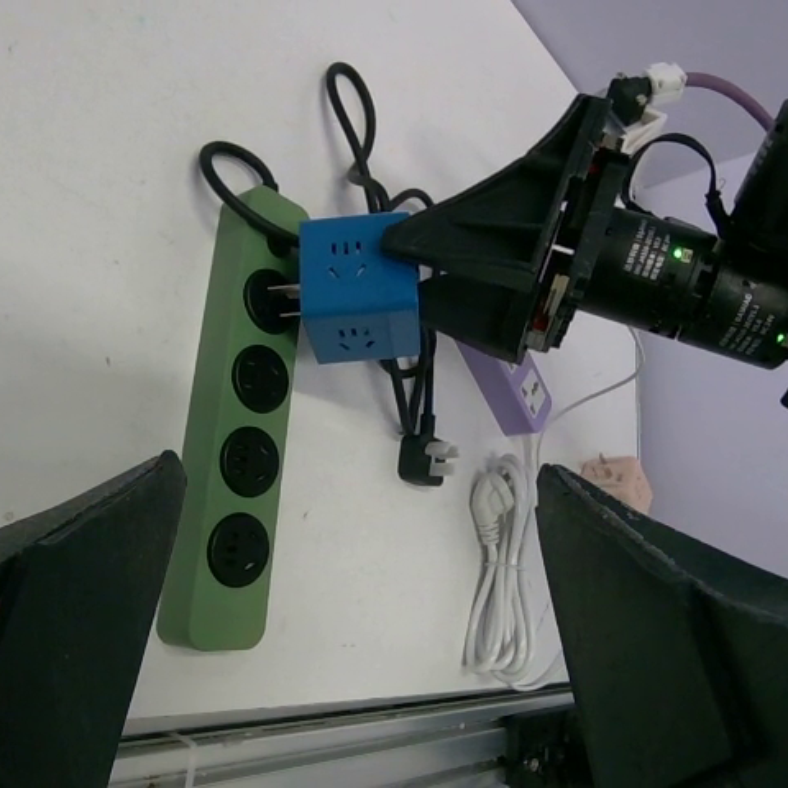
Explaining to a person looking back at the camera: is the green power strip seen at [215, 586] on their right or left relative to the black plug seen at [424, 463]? right
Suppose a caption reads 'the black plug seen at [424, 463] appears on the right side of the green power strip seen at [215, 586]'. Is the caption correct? yes
